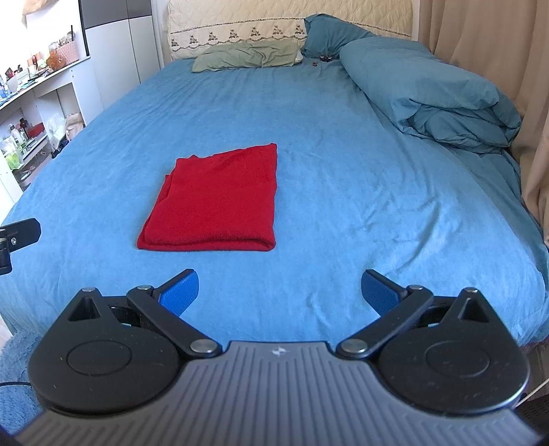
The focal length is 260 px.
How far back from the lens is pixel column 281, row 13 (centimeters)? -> about 128 centimeters
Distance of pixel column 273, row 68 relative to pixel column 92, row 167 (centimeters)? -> about 110 centimeters
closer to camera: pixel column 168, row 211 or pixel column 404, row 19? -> pixel column 168, row 211
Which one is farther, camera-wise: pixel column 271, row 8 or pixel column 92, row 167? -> pixel column 271, row 8
